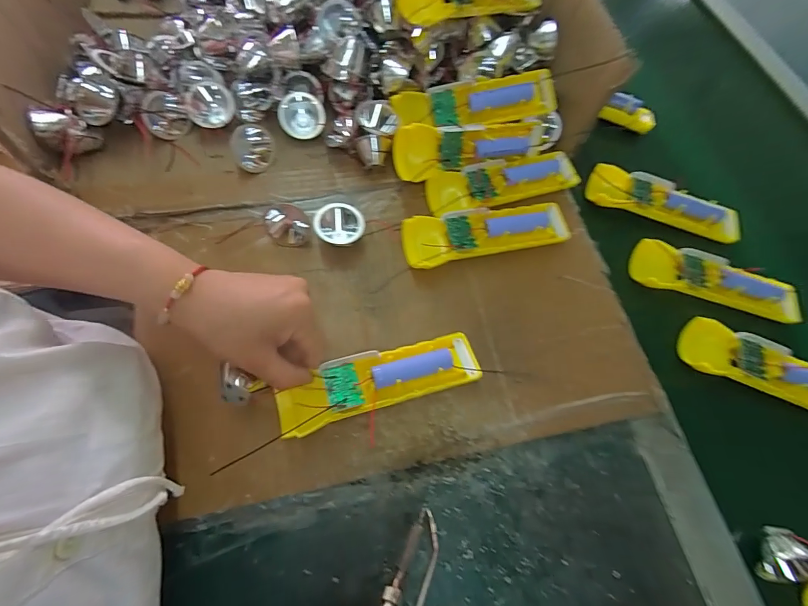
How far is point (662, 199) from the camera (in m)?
0.420
